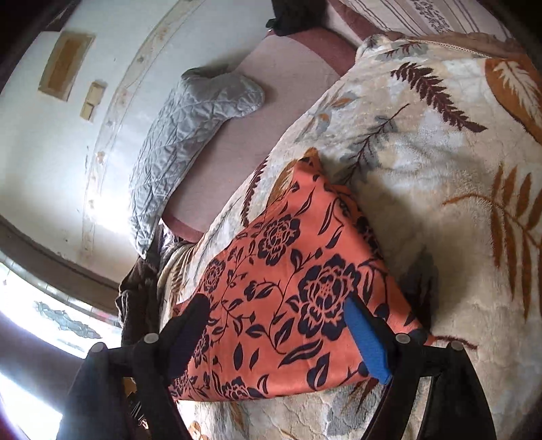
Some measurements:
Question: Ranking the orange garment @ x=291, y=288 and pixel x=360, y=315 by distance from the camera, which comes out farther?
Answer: orange garment @ x=291, y=288

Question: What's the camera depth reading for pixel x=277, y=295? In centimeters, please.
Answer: 20.7

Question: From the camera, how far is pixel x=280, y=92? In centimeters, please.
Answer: 40.1

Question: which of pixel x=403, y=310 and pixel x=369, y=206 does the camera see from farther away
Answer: pixel x=369, y=206

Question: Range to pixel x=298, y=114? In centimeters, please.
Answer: 43.6

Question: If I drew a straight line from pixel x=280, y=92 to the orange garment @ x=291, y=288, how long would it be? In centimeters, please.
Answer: 44.2

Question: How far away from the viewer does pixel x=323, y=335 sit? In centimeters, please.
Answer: 14.3

